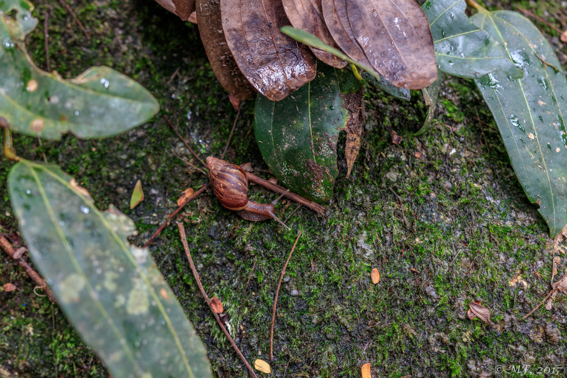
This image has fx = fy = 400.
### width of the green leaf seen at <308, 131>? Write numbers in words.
Six centimetres

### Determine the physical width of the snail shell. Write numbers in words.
Two centimetres

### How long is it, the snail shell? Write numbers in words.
Four centimetres

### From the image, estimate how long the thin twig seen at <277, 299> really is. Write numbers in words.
Seven centimetres

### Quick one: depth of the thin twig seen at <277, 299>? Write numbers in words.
Twenty-two centimetres

